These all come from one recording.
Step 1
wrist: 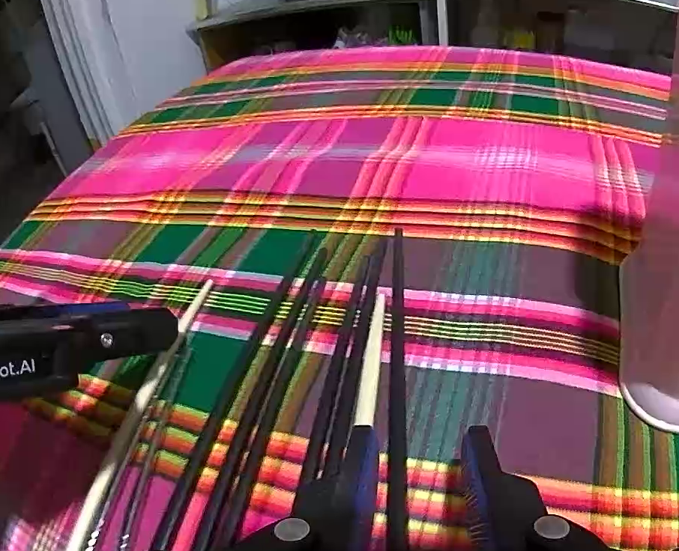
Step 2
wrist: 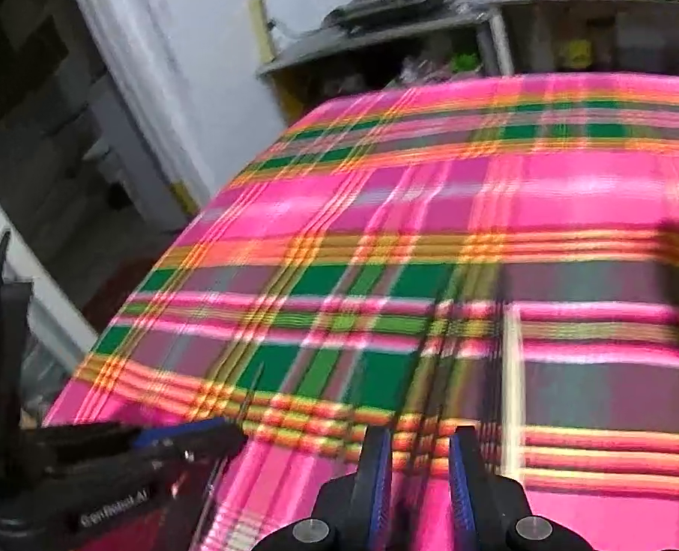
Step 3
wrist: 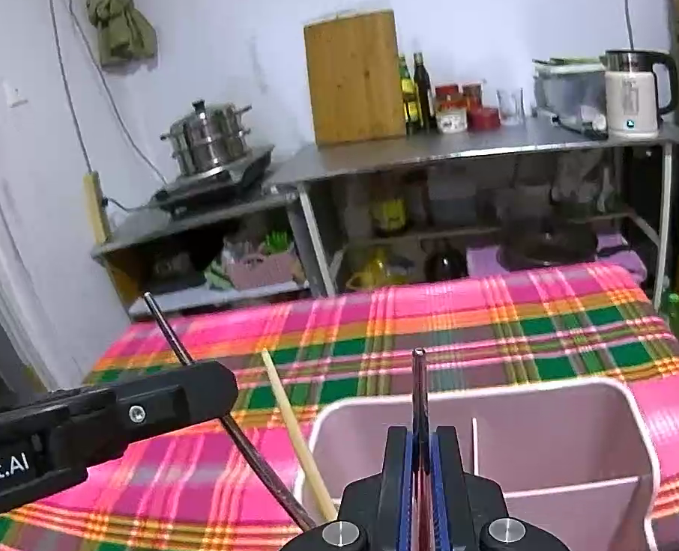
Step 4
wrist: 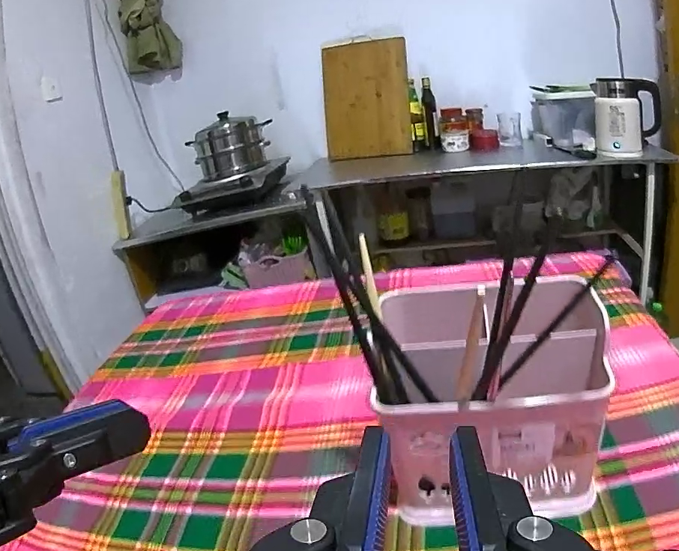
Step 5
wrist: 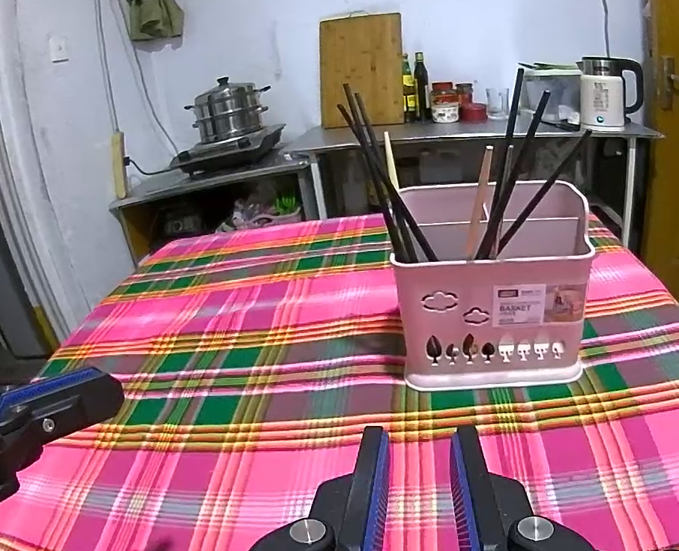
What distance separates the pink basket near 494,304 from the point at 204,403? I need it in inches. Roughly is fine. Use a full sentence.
The distance of the pink basket near 494,304 from the point at 204,403 is about 10 inches.
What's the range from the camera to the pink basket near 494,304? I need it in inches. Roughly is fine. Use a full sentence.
The distance from the camera to the pink basket near 494,304 is 13 inches.
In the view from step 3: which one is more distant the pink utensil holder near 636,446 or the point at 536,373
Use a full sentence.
Of the pink utensil holder near 636,446 and the point at 536,373, the one farther from the camera is the point at 536,373.
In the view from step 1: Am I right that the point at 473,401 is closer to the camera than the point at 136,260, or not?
Yes.
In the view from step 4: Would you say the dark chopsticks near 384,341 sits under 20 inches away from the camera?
Yes.
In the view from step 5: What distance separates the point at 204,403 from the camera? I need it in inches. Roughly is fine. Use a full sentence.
The depth of the point at 204,403 is 16 inches.
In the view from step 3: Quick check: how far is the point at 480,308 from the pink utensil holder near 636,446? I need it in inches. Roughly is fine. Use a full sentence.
From the point at 480,308 to the pink utensil holder near 636,446 it is 14 inches.
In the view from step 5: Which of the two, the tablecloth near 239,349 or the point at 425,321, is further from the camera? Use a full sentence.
Checking the tablecloth near 239,349 against the point at 425,321, the farther from the camera turns out to be the tablecloth near 239,349.
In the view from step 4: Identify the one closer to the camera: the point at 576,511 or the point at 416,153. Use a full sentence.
Depth-wise, of the point at 576,511 and the point at 416,153, the nearer is the point at 576,511.
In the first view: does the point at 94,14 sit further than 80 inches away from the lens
No.
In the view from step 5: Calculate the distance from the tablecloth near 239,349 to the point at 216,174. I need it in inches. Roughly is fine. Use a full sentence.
As the crow flies, the tablecloth near 239,349 to the point at 216,174 is 44 inches.
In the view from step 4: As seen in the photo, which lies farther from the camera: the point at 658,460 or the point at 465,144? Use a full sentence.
Of the point at 658,460 and the point at 465,144, the one sitting further away is the point at 465,144.
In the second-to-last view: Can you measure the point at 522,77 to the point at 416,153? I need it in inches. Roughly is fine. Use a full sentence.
Going straight from the point at 522,77 to the point at 416,153 covers 20 inches.
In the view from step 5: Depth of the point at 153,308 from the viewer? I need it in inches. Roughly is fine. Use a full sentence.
The distance between the lens and the point at 153,308 is 23 inches.
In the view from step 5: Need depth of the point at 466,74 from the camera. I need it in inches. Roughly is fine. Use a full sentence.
Seen from the camera, the point at 466,74 lies at a depth of 64 inches.
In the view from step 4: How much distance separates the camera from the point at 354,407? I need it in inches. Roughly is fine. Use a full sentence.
Looking through the camera, the point at 354,407 is about 17 inches away.
